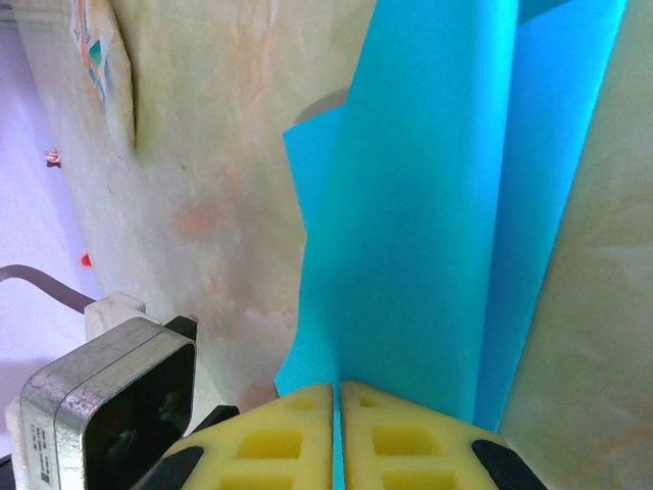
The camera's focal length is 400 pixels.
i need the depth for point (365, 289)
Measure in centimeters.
9.3 centimeters.

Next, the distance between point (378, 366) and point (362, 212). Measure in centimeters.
3.6 centimeters.

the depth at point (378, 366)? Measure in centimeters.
9.3 centimeters.

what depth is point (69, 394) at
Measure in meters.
0.103 meters.

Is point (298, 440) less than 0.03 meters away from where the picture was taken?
No.

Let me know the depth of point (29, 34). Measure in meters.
0.494 meters.

